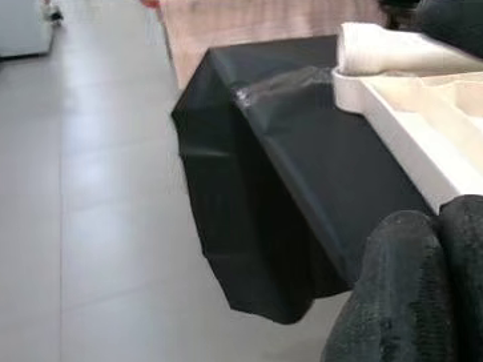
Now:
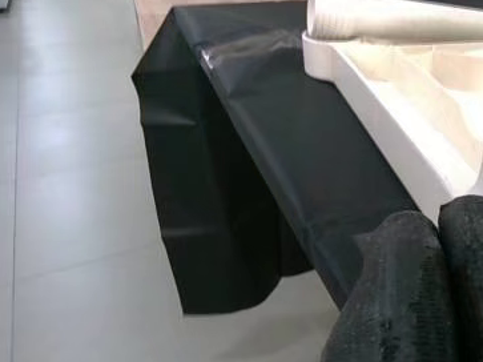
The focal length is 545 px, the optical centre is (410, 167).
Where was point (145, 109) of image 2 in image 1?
[185, 144]
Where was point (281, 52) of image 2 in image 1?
[312, 88]
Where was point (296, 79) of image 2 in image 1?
[327, 112]
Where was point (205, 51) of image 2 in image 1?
[241, 90]
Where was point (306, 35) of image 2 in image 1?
[336, 71]
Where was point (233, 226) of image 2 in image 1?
[269, 254]
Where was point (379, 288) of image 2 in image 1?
on the gripper
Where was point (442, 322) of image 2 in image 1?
on the gripper
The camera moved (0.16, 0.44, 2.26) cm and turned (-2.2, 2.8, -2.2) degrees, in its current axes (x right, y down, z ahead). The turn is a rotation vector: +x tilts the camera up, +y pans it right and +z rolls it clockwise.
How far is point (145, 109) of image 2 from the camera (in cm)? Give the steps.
Match in image 1: (185, 144)
Lens distortion: small
Without the rotation = (185, 144) rotated by (2.2, -2.8, 2.2) degrees = (154, 113)
Disparity in x = 154 - 145 = 9 px, too small to triangulate
Depth ≈ 76.9 cm
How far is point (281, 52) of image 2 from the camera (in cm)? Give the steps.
Match in image 1: (312, 88)
Lens distortion: small
Without the rotation = (312, 88) rotated by (2.2, -2.8, 2.2) degrees = (287, 61)
Disparity in y = 61 - 52 = 9 px, too small to triangulate
Depth ≈ 54.7 cm
